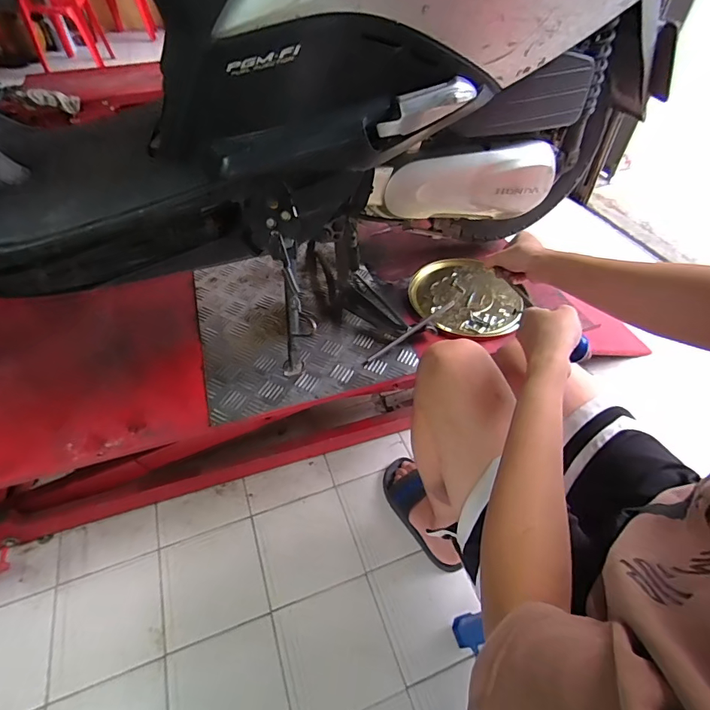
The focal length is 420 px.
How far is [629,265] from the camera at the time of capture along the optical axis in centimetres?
51.2

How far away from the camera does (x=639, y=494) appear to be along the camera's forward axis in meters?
0.544

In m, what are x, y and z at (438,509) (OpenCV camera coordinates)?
(0.154, 0.286, 0.783)

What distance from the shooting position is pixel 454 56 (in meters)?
0.523

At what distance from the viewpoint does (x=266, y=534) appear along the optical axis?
3.030ft

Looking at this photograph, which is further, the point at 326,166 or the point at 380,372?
the point at 380,372

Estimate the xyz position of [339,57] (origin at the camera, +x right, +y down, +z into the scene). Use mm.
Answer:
(-19, -361, 514)

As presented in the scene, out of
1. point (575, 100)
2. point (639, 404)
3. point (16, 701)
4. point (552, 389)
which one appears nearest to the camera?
point (552, 389)

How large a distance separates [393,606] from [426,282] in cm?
68.4

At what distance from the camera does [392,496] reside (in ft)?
3.133

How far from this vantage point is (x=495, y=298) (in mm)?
937

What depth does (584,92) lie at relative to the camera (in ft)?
2.225

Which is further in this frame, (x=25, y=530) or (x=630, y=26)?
(x=25, y=530)

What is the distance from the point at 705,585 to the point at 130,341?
93.1 cm

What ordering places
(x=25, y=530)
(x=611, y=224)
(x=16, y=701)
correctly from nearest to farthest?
(x=16, y=701), (x=25, y=530), (x=611, y=224)

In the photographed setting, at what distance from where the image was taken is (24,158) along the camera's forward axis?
70.1 centimetres

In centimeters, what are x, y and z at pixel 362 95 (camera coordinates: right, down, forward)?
(0.9, -33.8, 55.2)

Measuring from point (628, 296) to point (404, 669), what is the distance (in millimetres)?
732

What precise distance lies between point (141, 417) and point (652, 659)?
753 millimetres

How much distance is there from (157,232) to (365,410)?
2.309 ft

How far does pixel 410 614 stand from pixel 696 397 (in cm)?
92.6

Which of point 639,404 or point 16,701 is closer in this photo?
point 16,701

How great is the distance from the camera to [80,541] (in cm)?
92.0
